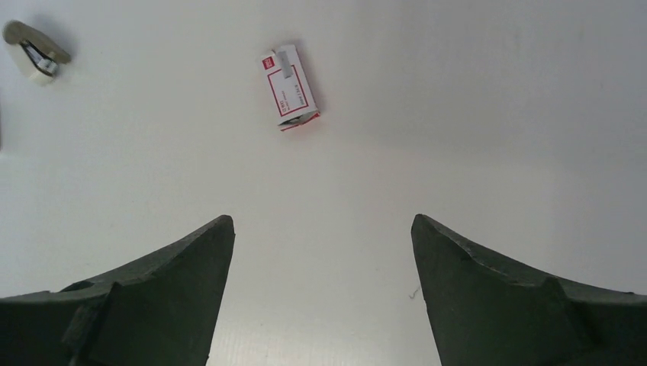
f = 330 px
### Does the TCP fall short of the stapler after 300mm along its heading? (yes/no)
No.

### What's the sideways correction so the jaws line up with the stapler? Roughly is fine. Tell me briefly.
Just about 294mm to the left.

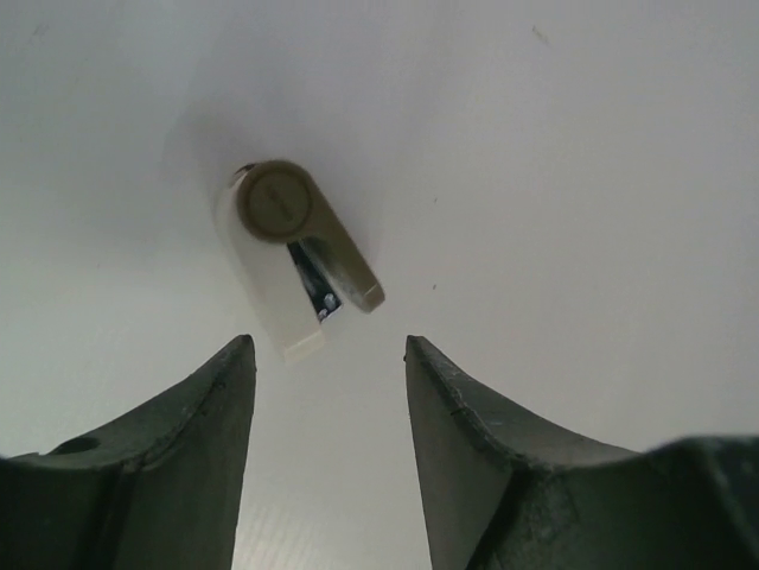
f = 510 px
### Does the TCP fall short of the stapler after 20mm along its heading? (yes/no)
Yes.

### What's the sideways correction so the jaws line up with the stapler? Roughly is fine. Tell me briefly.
Just about 11mm to the left.

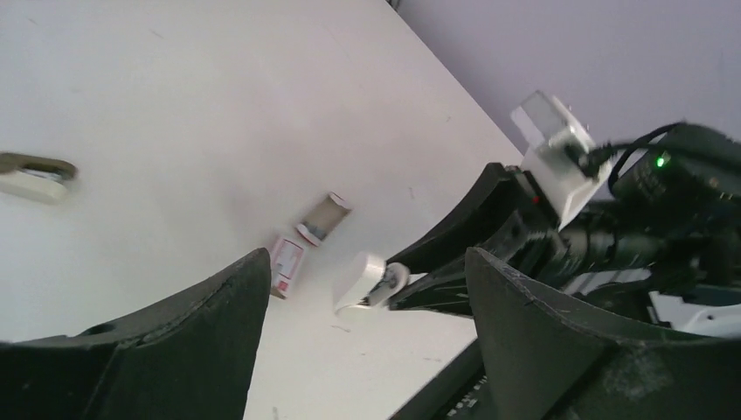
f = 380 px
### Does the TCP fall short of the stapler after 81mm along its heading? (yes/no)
Yes.

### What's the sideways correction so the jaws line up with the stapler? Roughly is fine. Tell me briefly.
Just about 334mm to the left.

